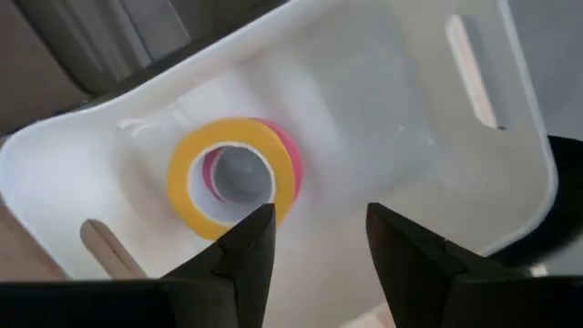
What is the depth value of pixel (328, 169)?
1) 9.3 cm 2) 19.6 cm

2

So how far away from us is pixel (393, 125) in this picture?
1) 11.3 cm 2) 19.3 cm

2

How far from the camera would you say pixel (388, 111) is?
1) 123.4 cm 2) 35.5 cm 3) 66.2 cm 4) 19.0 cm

4

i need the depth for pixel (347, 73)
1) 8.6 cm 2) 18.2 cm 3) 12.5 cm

2

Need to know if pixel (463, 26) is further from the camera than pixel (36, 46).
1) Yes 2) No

2

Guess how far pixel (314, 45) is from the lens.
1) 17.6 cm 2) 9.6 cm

1

